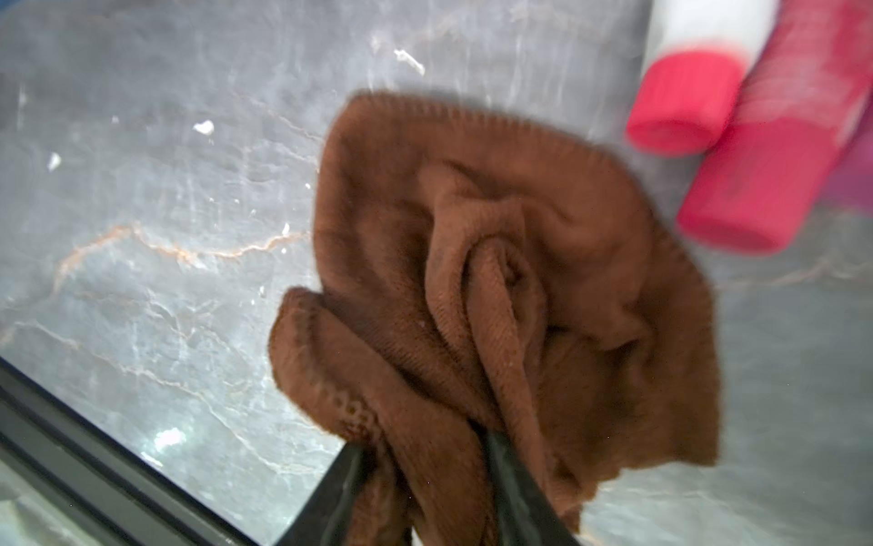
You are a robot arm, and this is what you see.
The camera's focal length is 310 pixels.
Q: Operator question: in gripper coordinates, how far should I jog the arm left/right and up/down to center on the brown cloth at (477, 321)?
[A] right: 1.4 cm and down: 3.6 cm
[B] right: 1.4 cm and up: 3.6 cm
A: B
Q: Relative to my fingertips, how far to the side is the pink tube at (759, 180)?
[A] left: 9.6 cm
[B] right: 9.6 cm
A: B
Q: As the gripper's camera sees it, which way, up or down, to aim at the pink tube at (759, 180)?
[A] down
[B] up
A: B
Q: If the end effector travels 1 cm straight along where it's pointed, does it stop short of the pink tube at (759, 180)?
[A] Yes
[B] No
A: A
